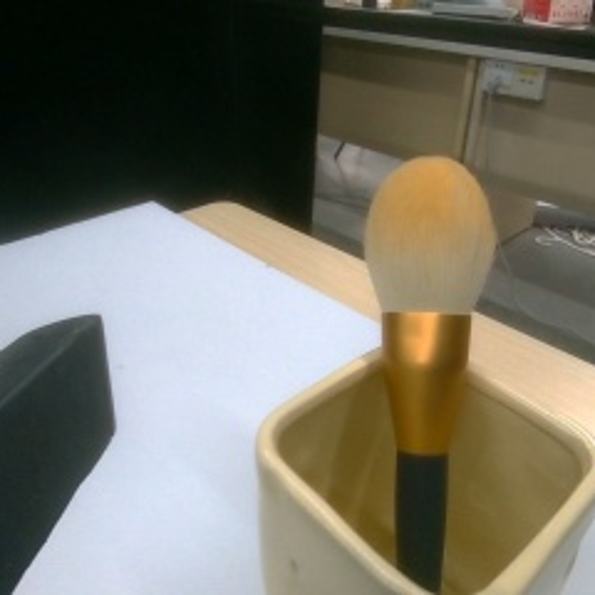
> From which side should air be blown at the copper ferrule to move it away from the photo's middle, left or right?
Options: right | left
left
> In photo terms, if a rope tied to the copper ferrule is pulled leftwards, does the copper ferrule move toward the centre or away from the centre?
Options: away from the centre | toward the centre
toward the centre
